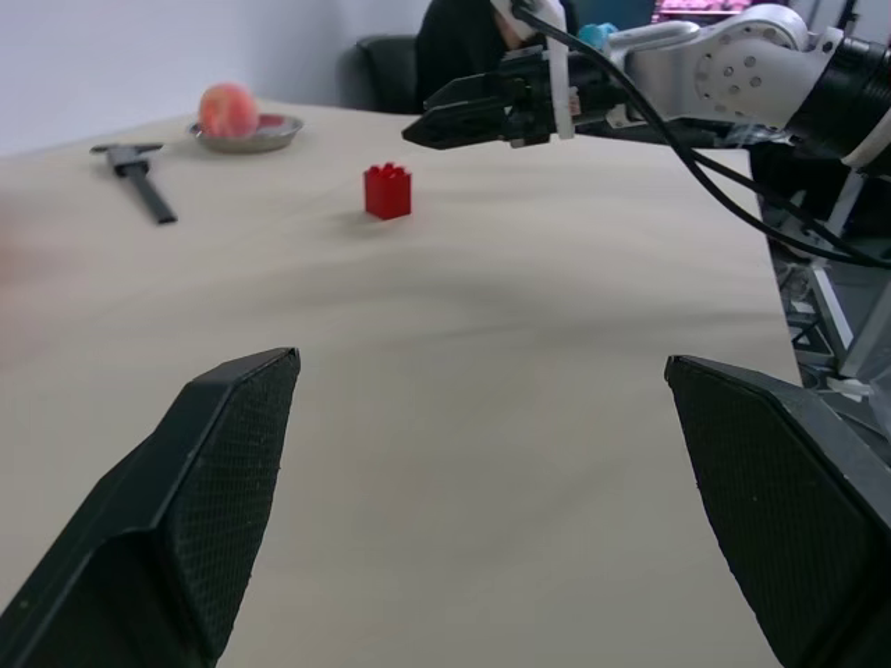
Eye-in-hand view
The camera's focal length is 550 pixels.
> How wide is the red cube, for grasping purposes?
My estimate is 4.0 centimetres.
> What depth does the camera see the red cube at?
I'd say 47.5 centimetres.
